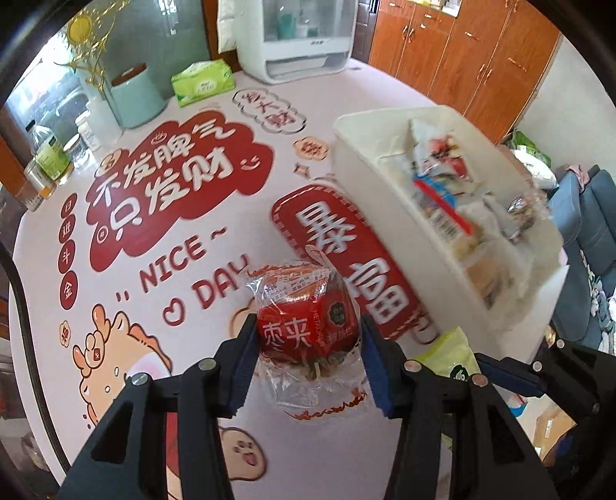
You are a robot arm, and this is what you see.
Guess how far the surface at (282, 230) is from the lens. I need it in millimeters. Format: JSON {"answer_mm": 260}
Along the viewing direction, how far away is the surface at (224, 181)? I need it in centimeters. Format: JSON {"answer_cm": 28.7}
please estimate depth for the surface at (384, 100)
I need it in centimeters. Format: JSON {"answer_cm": 40.2}
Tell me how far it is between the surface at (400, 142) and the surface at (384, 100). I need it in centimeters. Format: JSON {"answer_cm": 19.9}
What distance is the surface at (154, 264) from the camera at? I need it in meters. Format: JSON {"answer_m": 0.236}
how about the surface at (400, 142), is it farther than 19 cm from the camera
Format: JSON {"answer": true}
